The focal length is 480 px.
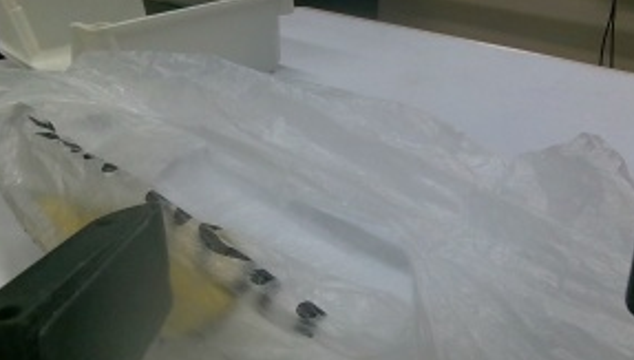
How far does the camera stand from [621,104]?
0.38 m

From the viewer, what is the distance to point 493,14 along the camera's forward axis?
1540 millimetres

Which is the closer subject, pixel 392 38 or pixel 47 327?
pixel 47 327

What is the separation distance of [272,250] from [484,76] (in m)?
0.30

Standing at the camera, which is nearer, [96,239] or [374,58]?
[96,239]

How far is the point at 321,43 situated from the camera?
0.57 metres

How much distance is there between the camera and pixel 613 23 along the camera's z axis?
131.9 cm

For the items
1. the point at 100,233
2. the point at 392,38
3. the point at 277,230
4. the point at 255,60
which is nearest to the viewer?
the point at 100,233

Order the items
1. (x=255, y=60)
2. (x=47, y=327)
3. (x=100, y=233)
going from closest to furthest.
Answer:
(x=47, y=327) < (x=100, y=233) < (x=255, y=60)

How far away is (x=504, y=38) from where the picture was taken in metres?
1.55

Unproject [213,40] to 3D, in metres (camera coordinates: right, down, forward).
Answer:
(-0.089, -0.121, 0.429)

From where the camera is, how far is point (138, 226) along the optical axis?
0.08 m

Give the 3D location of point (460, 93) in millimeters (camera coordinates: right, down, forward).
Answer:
(128, -76, 417)

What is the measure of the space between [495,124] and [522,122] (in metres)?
0.02

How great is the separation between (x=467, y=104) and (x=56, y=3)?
49.0 cm

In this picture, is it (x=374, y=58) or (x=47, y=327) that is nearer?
(x=47, y=327)

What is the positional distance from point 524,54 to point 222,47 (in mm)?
309

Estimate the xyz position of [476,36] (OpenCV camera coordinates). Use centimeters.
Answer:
(54.8, -49.3, 161.3)

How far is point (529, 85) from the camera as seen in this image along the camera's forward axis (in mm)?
423

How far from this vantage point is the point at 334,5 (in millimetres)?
1410

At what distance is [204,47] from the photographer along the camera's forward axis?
0.43m

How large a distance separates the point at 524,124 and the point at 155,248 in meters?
0.34
